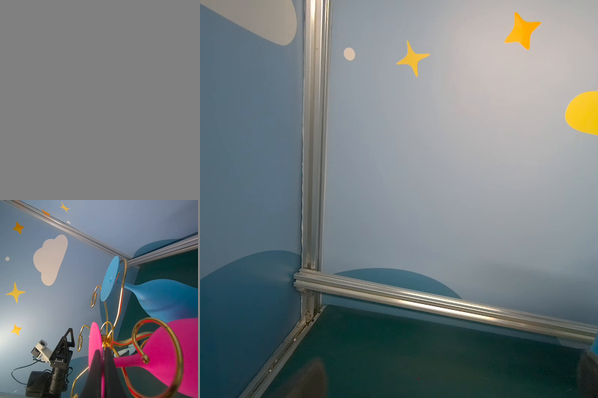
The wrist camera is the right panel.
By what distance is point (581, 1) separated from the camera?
40.3 centimetres

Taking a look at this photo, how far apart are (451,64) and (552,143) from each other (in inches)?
9.46

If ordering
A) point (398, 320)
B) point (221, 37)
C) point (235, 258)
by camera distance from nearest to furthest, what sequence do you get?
1. point (221, 37)
2. point (235, 258)
3. point (398, 320)

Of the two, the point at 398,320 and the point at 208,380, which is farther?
the point at 398,320

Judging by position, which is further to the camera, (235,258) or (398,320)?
(398,320)

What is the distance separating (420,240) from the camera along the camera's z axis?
567 millimetres

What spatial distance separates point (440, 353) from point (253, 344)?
0.339 m

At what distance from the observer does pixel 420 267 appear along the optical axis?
0.582 metres

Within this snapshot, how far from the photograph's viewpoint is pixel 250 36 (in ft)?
1.387

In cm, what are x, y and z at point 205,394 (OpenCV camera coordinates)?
(-26.9, 26.1, 39.9)

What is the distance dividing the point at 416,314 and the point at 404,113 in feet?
1.353

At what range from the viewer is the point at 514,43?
0.439 metres

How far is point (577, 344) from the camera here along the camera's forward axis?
0.511 metres

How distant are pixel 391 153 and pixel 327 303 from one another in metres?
0.351

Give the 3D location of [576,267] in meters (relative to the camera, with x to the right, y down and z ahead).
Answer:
(0.415, 0.149, 0.504)

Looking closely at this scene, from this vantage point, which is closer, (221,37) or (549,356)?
(221,37)

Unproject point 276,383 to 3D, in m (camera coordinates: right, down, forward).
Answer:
(-0.191, 0.278, 0.428)

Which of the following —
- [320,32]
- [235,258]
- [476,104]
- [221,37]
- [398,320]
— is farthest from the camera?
[398,320]

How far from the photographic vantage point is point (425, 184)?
0.535 meters

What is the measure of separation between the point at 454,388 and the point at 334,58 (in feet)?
1.988

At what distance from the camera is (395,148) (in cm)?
53.1

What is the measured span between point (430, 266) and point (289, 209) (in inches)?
12.29

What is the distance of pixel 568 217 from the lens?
48.3cm
